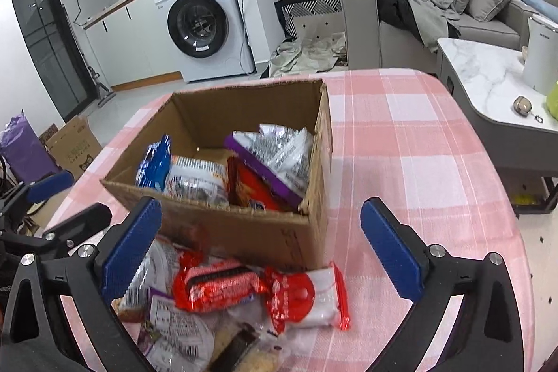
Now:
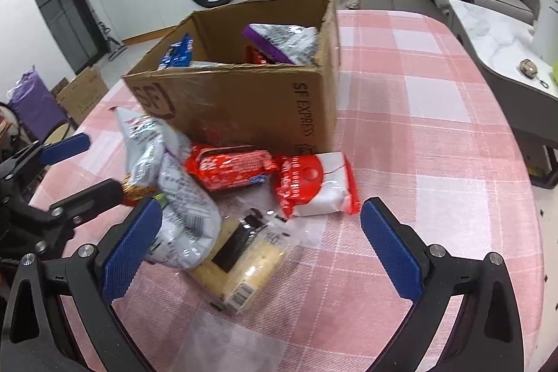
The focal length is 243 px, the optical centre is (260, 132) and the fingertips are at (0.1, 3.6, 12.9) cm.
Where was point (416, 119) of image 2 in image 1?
[413, 212]
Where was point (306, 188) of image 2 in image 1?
[296, 309]
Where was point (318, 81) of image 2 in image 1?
[306, 230]
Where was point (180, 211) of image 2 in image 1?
[174, 343]
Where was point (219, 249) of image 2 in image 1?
[214, 360]
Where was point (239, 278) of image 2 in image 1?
out of view
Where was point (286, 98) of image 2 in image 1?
[275, 236]
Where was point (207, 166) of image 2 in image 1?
[196, 295]
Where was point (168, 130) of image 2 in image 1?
[155, 250]
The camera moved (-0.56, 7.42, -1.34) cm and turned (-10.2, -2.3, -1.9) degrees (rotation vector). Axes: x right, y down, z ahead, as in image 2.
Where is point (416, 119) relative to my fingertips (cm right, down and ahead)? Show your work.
Match in image 1: (413, 212)
Lens distortion: too large to triangulate
Depth by eye ≈ 25.6 cm
Right of the camera ≈ 19.4 cm
Down from the camera ≈ -1.6 cm
Offset = (right, down, depth) − fingertips = (19.4, -1.6, 25.6) − (0.1, 3.6, 12.9) = (19.3, -5.2, 12.7) cm
Would closing now pinch that exact spot? no
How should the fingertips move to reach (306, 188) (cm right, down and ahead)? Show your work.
Match in image 1: (296, 309)
Lens distortion: too large to triangulate
Depth by eye ≈ 20.5 cm
Right of the camera ≈ 4.0 cm
Down from the camera ≈ 4.9 cm
Offset = (right, down, depth) − fingertips = (4.0, 4.9, 20.5) − (0.1, 3.6, 12.9) = (3.9, 1.3, 7.6) cm
Would closing now pinch that exact spot? no
